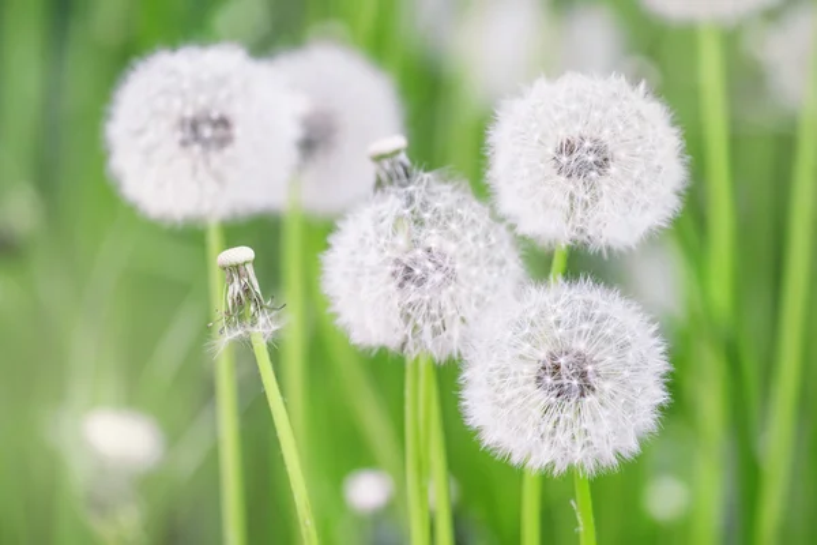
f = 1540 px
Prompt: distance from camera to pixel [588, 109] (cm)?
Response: Close to 33.8 cm.

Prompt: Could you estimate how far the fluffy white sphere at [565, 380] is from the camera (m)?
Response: I'd say 0.321 m.

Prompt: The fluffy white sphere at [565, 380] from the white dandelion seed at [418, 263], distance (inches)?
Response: Best guess: 1.7 in.

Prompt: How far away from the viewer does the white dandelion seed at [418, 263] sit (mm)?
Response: About 341 mm.

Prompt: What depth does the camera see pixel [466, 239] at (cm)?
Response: Somewhere near 34.5 cm.

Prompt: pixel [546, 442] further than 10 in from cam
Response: yep

